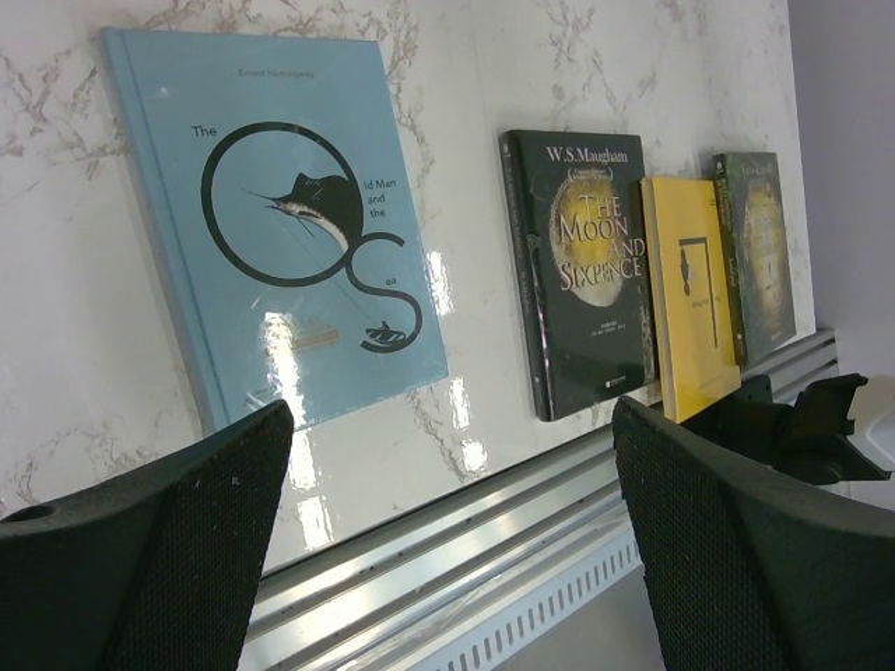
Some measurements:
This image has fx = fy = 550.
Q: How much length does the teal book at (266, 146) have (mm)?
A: 214 millimeters
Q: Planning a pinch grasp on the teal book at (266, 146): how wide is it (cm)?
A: 14.9 centimeters
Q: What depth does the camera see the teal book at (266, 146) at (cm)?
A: 29.5 centimeters
